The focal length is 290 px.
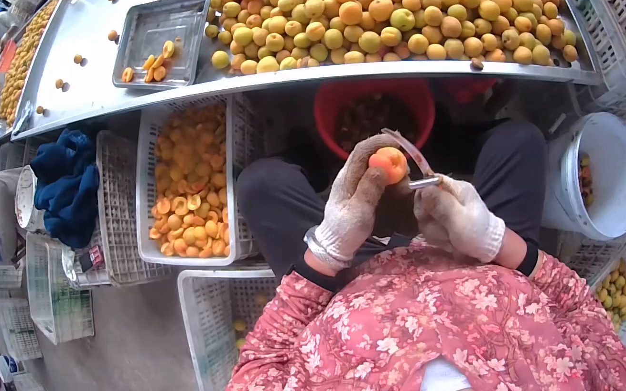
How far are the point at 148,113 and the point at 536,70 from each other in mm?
1066

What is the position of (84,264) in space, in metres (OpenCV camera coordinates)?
(-0.714, 0.240, 0.698)

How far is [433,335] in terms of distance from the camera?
0.219 meters

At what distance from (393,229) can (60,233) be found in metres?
0.986

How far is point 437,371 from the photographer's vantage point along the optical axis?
19.8 centimetres

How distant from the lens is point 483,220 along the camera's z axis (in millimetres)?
274

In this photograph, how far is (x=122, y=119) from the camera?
94.6cm

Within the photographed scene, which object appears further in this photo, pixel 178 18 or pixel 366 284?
pixel 178 18

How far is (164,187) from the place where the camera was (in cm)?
83.3

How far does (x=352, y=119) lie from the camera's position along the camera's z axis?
33.05 inches

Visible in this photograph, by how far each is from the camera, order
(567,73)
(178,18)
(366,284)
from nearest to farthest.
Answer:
(366,284) < (567,73) < (178,18)

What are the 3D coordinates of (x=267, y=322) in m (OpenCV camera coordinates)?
(-0.056, 0.163, 0.346)

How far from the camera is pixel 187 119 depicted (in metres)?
0.884

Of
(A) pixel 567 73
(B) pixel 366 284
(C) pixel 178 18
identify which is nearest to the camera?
(B) pixel 366 284

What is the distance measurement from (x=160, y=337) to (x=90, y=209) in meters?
0.704

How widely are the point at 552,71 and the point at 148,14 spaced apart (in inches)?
40.56

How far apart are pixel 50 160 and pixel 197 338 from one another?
28.28 inches

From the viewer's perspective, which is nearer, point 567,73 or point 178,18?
point 567,73

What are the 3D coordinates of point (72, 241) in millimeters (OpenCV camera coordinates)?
(-788, 177, 716)

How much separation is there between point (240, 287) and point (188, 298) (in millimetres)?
256

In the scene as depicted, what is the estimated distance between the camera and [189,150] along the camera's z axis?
82.1 cm

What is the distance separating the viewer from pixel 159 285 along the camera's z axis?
1060mm
